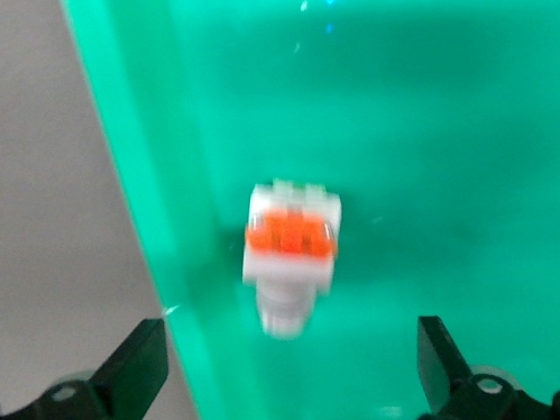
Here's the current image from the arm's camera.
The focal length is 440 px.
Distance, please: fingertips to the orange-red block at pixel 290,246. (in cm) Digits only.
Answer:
3.8
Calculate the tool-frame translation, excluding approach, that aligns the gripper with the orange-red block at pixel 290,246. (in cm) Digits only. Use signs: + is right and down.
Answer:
(-0.2, -3.5)
